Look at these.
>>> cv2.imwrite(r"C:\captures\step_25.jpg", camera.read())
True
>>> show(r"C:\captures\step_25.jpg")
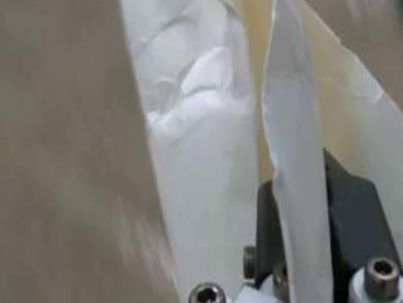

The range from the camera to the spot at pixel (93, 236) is 58.0 cm.
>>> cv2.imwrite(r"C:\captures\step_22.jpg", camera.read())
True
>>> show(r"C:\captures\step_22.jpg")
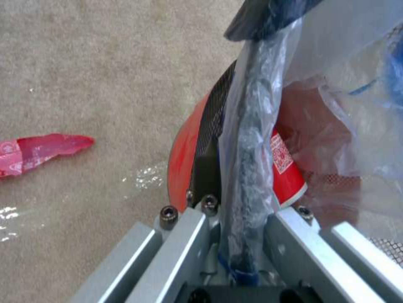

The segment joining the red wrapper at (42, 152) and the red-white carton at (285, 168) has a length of 38.8 cm.
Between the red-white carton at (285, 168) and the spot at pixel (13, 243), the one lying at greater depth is the spot at pixel (13, 243).
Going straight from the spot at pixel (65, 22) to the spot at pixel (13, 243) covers 34.9 cm.
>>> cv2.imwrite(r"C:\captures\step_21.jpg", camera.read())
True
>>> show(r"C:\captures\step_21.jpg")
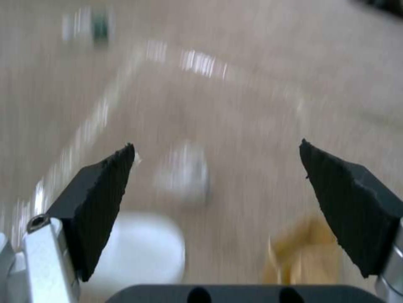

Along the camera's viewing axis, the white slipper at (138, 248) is 37.6 cm out.
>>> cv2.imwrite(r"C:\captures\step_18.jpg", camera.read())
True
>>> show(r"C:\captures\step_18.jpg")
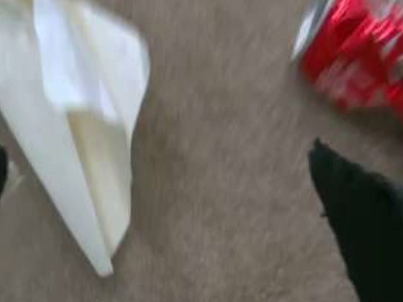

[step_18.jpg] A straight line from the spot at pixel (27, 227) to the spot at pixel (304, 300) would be 17.8 cm long.
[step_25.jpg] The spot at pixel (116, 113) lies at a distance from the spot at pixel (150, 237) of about 25.4 cm.
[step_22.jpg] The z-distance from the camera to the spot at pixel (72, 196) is 36.8 cm.
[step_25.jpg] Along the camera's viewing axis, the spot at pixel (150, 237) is 55.3 cm out.
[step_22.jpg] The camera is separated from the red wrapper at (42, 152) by 35.4 cm.
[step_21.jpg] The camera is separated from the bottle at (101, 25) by 74.3 cm.
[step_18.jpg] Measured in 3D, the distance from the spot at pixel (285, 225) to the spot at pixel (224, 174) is 4.4 cm.
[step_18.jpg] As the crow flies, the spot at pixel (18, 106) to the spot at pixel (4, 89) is 1.4 cm.
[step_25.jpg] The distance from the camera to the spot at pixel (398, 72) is 63.9 cm.
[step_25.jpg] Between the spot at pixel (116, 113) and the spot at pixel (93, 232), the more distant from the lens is the spot at pixel (116, 113).
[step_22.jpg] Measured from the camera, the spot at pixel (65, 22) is 45.5 cm away.
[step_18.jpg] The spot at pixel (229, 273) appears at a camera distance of 26.5 cm.
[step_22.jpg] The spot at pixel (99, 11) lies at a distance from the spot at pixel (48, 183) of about 32.8 cm.
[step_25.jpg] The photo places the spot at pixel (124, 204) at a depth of 60.6 cm.
